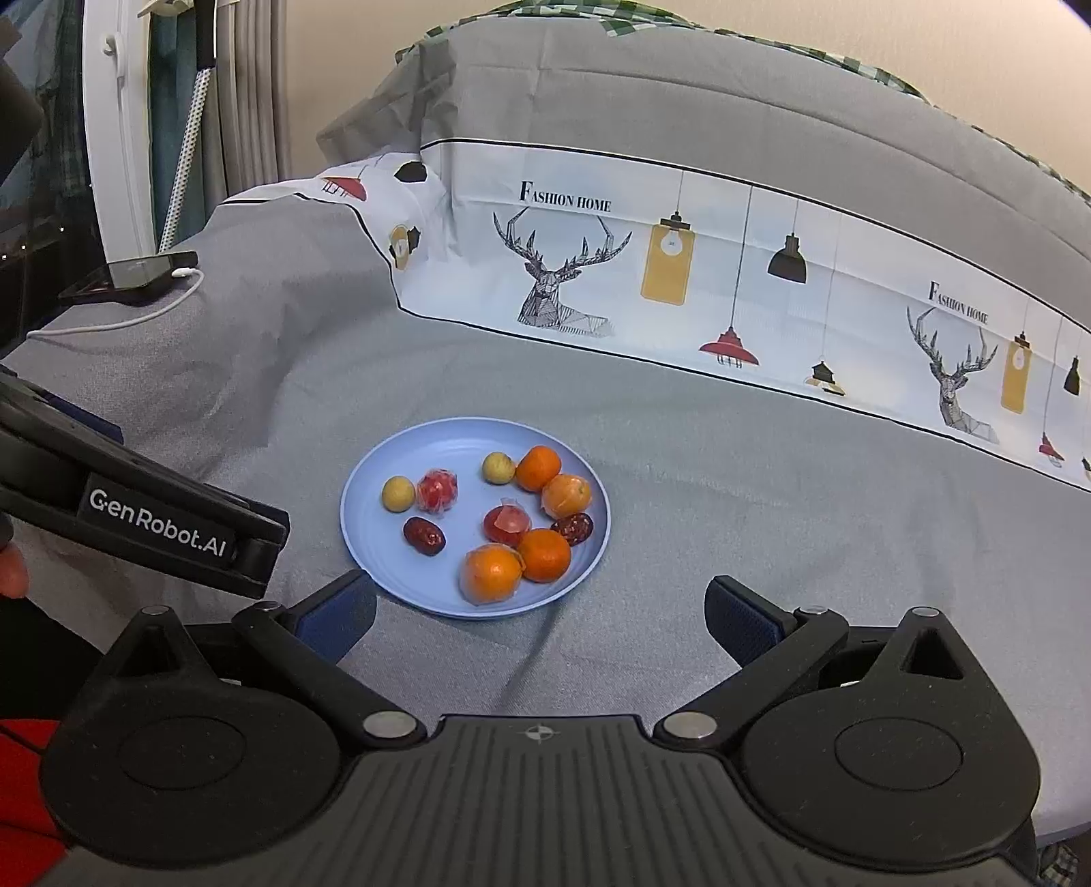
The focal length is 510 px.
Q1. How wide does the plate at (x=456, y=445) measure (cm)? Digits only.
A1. 19

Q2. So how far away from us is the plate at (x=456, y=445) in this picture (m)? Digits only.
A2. 0.43

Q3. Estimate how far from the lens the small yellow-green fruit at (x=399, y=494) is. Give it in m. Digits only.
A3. 0.37

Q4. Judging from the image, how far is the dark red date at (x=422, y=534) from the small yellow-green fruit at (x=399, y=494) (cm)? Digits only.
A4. 4

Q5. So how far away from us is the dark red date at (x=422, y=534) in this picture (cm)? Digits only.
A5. 34

